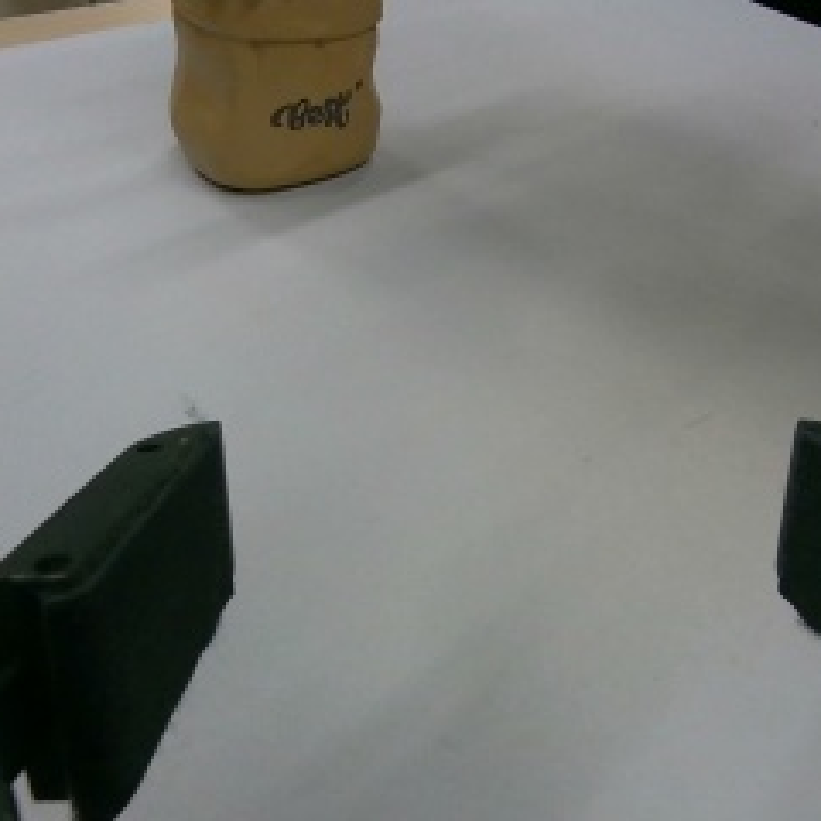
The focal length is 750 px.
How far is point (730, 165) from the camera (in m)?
0.362
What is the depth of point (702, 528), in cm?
20.5
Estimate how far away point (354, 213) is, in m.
0.296
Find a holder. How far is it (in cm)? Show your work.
Pixel: (275, 94)
Edge pixels: (172, 95), (378, 95)
Span in pixels = 378 − 172 = 206 px
Actual span ≈ 7.9 cm
Distance from the camera = focal length × actual span ÷ span in pixels = 750 × 7.9 ÷ 206 = 28.8 cm
